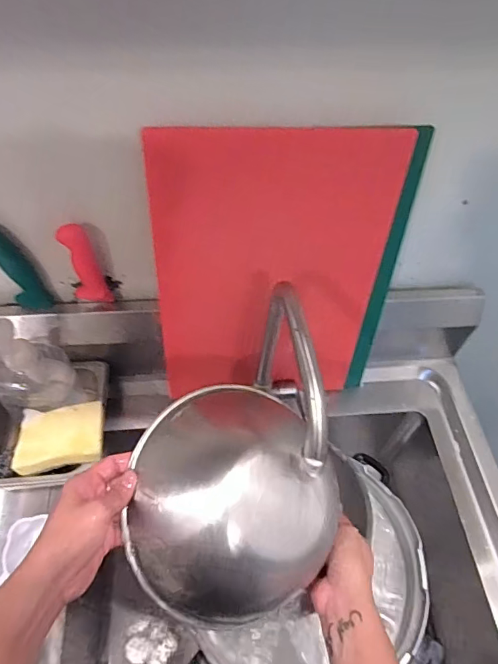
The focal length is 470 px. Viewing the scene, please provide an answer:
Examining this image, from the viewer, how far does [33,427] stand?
1.866 ft

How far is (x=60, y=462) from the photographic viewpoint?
0.539 m

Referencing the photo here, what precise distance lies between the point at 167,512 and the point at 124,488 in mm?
50

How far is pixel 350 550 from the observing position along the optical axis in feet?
1.493

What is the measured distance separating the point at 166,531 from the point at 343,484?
27.8cm

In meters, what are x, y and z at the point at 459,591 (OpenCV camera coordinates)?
(0.287, 0.353, 0.640)

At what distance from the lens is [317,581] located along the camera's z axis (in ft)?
1.512

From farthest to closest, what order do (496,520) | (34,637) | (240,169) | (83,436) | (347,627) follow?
(496,520) → (83,436) → (240,169) → (347,627) → (34,637)

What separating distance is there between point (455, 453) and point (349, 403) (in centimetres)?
16.8

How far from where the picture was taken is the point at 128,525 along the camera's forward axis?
430 mm

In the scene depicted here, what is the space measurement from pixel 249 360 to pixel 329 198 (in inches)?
9.47

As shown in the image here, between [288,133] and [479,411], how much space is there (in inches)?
51.24

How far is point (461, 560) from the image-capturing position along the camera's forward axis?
63.0 cm

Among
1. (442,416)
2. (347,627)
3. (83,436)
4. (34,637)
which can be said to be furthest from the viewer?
(442,416)

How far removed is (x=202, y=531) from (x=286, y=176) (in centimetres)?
35.6

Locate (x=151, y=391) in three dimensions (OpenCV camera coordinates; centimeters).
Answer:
(-14.9, 9.2, 72.2)

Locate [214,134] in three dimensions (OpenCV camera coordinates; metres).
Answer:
(-0.033, -0.189, 0.452)

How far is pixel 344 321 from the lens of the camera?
2.014 feet

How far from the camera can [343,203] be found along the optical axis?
51.3cm

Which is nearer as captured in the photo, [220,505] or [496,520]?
[220,505]

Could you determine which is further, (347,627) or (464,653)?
(464,653)

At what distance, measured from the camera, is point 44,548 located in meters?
0.366
